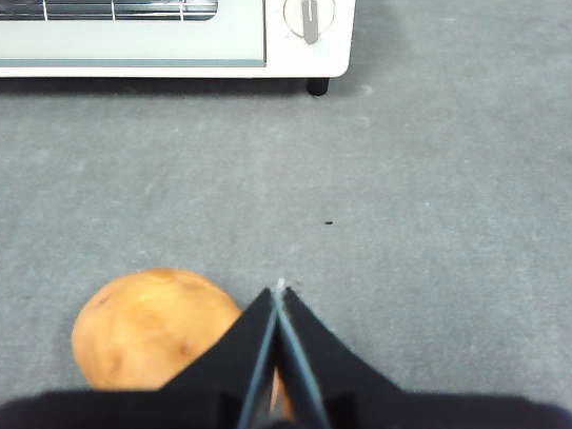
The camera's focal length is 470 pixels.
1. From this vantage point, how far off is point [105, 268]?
about 267 mm
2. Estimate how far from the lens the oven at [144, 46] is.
about 361 mm
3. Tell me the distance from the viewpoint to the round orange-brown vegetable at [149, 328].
about 172 mm
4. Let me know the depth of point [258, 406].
about 97 mm
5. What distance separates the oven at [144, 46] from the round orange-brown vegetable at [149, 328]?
about 260 mm
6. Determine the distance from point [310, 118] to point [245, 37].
about 80 mm
